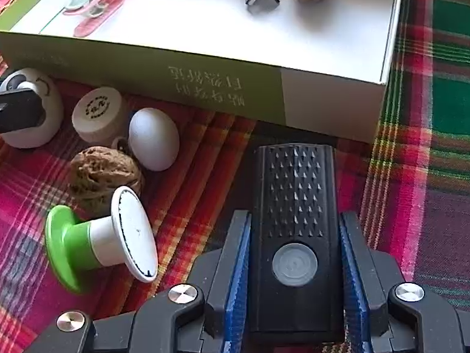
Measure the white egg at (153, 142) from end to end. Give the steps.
Real span ≈ 2.5 cm
Opposite edges: (153, 108), (153, 171)
Apparent span = 171 - 108 = 63 px
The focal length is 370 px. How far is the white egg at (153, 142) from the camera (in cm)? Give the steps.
Depth = focal length × real span / apparent span = 370 × 2.5 / 63 = 14.7 cm
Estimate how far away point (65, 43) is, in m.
0.16
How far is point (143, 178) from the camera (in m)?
0.13
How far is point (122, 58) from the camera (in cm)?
15.3
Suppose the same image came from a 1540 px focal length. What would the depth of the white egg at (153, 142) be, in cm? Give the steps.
Depth = focal length × real span / apparent span = 1540 × 2.5 / 63 = 61.1 cm
